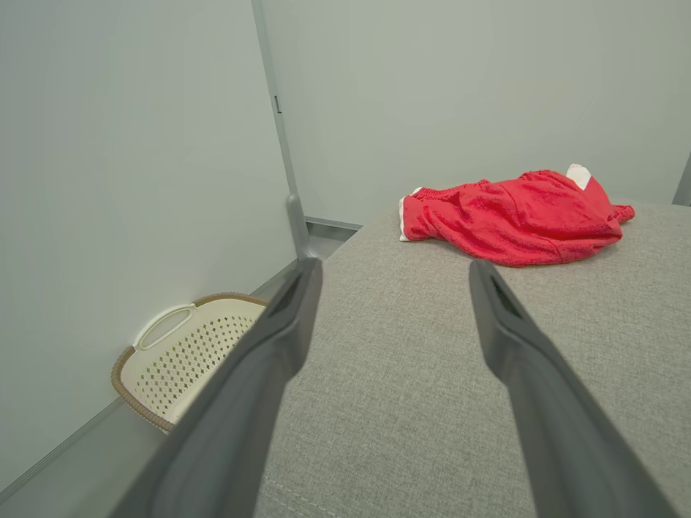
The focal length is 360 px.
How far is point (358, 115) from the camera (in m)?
0.90
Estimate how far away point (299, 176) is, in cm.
106.7
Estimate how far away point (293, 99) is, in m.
0.95
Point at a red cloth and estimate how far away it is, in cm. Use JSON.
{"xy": [522, 221], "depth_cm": 36.2}
